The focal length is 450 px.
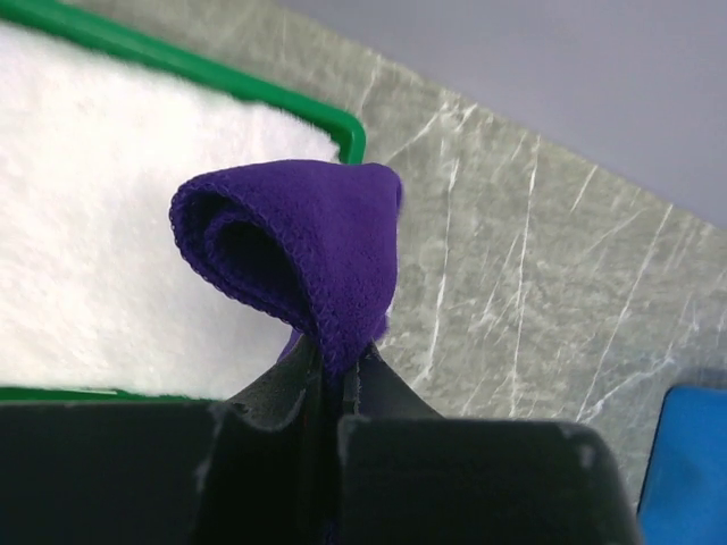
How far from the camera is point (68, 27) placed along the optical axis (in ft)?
0.78

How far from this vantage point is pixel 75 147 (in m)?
0.25

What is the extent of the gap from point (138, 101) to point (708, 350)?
2.493 feet

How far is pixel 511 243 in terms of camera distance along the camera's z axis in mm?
459

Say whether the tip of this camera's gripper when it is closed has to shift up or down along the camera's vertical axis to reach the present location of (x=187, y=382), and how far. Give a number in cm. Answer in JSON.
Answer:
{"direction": "down", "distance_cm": 5.2}

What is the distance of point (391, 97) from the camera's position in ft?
1.27

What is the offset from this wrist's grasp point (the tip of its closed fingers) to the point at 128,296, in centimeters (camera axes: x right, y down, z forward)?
(-13.6, -0.5, 11.9)

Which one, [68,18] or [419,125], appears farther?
[419,125]

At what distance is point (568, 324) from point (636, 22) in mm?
322

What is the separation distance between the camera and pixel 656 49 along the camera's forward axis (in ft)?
0.97

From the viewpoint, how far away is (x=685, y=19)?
0.868ft

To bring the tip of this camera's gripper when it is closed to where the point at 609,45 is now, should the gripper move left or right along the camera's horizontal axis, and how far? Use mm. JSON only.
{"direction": "right", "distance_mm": 176}

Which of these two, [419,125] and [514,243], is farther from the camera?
[514,243]

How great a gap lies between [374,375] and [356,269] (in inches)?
1.63

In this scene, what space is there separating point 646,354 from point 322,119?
526 mm

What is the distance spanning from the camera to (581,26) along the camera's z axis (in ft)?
0.95

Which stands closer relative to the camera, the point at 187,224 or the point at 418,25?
the point at 187,224

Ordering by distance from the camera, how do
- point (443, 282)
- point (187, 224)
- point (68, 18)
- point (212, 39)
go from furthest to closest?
point (443, 282) → point (212, 39) → point (68, 18) → point (187, 224)

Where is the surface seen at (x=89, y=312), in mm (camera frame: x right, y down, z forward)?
(-162, 22, 262)

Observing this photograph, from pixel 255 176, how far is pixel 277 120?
0.18 meters

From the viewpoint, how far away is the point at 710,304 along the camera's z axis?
0.62 m

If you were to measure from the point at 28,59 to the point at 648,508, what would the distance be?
785 millimetres

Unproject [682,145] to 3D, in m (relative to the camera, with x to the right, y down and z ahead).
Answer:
(0.302, -0.122, 0.415)

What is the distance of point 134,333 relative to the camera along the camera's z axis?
0.27 m

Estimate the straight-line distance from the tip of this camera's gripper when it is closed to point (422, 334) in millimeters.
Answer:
285

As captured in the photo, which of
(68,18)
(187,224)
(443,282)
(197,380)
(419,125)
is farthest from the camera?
(443,282)

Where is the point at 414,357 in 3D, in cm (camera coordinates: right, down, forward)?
(5.0, 7.8, 42.4)
